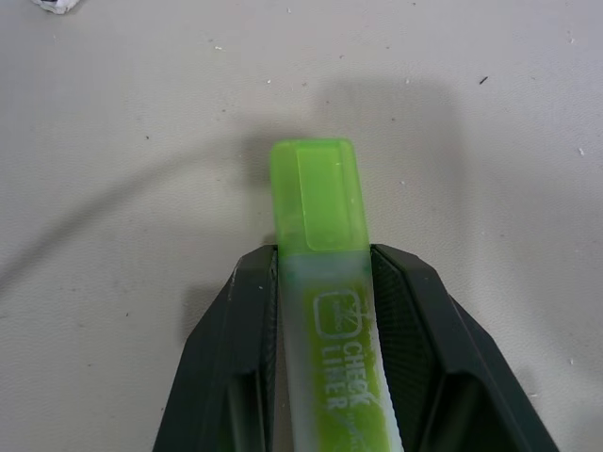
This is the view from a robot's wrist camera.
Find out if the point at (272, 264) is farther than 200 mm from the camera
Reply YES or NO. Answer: NO
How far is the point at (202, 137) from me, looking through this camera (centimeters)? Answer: 12.1 cm
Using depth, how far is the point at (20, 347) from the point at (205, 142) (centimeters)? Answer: 7.9 cm
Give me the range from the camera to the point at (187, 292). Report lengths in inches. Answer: 4.2 in
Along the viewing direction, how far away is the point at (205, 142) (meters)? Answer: 0.120 m
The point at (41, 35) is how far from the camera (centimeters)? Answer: 12.9 cm
